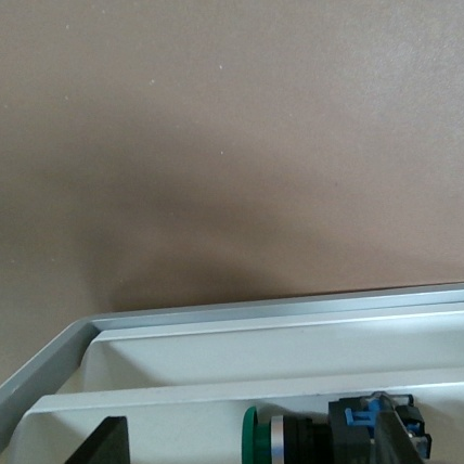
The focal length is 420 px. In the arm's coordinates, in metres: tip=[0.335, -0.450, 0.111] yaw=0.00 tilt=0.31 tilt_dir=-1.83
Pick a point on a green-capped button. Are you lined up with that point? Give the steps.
Green-capped button: pixel (288, 451)
Where the gripper would land: (254, 423)
Offset right in the image ≈ 0.013 m
Offset up in the image ≈ -0.013 m
Image right, in the arm's axes = (cos(yaw), sin(yaw)) = (cos(0.00), sin(0.00)) = (1.000, 0.000)
Image up, in the arm's axes = (-sin(yaw), cos(yaw)) = (0.000, 1.000)
Move = offset right × image right + offset up × image up = 0.013 × (1.000, 0.000) + (-0.013) × (0.000, 1.000) = (0.013, -0.013) m
New position = tip + move = (0.335, -0.450) + (0.013, -0.013) = (0.348, -0.463) m
Length of the move = √(0.013² + (-0.013)²) = 0.018 m
Lined up (within 0.02 m)? 0.018 < 0.02, so yes
